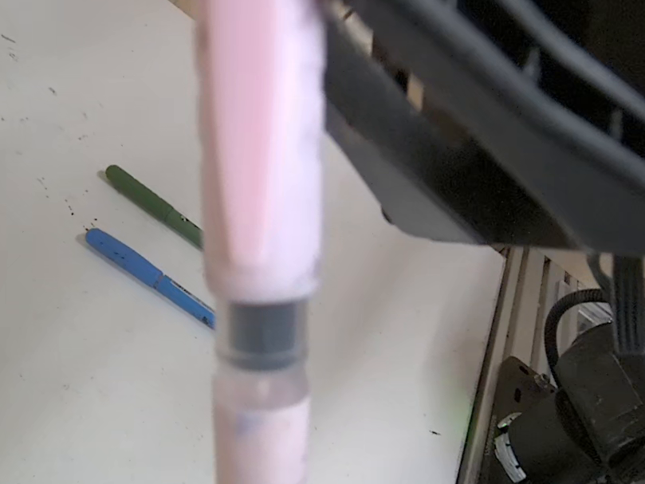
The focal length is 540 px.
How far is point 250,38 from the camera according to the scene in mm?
48

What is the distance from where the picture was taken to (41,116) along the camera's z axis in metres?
0.43

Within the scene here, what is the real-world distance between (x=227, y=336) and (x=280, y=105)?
2.2 cm

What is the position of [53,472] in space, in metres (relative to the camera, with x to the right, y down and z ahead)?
(-0.145, 0.115, 0.259)

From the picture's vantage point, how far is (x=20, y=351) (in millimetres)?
293

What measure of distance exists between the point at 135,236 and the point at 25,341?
119 mm

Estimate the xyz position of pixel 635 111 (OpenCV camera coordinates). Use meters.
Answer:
(0.036, -0.014, 0.070)

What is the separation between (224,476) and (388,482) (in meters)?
0.34

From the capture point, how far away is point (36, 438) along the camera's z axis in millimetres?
265

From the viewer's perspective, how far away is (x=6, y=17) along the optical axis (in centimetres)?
48.7

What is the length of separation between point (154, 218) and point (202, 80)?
1.266 ft

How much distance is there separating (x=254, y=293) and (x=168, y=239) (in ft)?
1.23

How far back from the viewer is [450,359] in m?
0.48

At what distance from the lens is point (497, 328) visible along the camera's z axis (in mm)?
546

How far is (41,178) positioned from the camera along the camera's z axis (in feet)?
1.26

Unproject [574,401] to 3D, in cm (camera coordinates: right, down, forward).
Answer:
(16.6, 10.2, 36.8)

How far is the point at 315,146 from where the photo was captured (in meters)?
0.05
